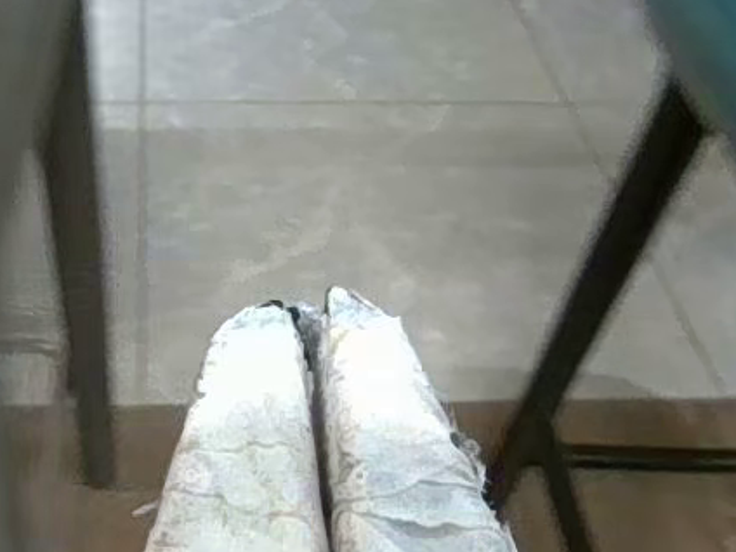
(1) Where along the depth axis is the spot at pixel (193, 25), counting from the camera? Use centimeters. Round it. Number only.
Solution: 179
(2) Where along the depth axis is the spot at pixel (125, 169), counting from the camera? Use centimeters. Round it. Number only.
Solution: 146
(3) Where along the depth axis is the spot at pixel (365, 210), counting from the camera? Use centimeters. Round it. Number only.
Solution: 144
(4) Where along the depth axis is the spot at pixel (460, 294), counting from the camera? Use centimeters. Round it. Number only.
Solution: 133
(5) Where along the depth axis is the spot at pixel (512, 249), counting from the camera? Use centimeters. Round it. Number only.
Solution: 141
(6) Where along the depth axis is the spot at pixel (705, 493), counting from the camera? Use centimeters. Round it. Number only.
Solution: 112
